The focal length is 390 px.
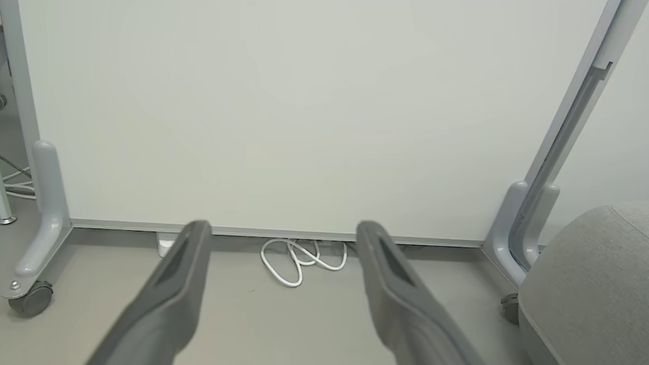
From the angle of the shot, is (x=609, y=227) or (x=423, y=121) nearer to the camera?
(x=609, y=227)

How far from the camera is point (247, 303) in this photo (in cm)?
72.8

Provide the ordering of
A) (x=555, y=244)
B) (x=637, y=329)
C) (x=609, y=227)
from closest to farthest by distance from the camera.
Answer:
(x=637, y=329)
(x=609, y=227)
(x=555, y=244)

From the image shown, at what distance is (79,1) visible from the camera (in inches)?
22.24

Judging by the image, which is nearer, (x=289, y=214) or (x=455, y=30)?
(x=455, y=30)

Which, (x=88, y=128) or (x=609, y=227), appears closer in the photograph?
(x=609, y=227)

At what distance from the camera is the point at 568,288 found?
0.59 metres

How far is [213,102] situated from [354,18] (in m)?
0.27

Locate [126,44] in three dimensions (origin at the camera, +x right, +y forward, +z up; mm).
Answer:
(-315, 604, 220)

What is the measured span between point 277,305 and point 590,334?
50.0cm

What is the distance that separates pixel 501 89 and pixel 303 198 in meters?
0.42

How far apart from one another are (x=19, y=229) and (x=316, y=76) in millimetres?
723

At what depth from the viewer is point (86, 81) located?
620 mm

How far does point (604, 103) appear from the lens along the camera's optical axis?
79.0 cm

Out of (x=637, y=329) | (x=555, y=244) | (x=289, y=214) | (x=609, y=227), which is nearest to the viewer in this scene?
(x=637, y=329)

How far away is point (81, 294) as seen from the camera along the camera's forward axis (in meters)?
0.67

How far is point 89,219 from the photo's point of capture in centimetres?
74.2

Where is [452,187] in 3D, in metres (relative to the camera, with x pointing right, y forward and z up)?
(0.268, 0.837, -0.011)

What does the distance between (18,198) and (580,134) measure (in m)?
1.27

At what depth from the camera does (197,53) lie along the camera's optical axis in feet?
2.06

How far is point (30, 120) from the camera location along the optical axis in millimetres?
635

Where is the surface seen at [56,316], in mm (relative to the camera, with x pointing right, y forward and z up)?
(-460, 617, -231)

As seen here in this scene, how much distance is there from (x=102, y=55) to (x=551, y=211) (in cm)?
96.2
